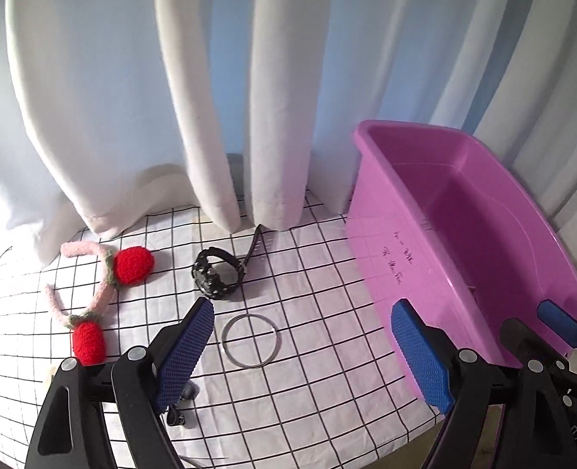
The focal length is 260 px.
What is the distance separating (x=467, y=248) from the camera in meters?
0.390

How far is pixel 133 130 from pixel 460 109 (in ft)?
1.599

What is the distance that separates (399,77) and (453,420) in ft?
1.317

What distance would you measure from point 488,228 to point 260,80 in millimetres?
403

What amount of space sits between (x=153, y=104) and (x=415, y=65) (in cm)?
36.9

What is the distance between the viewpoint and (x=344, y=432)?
0.245 metres

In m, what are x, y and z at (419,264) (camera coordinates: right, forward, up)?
(0.123, 0.226, -0.029)

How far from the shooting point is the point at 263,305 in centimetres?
34.3

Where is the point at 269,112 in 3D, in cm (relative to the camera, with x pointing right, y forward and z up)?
(-2.0, 25.0, 12.4)

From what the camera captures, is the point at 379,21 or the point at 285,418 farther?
the point at 285,418

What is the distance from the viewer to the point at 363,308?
1.156 ft

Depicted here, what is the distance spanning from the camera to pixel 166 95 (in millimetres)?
271

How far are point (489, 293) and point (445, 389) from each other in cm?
41.1

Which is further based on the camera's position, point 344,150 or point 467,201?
point 467,201

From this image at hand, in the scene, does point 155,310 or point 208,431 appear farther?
point 155,310

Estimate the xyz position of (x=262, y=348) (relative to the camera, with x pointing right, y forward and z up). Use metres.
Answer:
(-0.033, 0.308, -0.142)

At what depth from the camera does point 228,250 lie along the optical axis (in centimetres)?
38.9

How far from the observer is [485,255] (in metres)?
0.354

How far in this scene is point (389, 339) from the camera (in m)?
0.324

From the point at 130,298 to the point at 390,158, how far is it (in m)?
0.421

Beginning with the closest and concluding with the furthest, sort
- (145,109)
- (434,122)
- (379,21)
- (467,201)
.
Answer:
(379,21) < (145,109) < (434,122) < (467,201)

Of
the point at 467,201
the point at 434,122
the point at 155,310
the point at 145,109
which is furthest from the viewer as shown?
the point at 467,201

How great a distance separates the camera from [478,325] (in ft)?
0.481
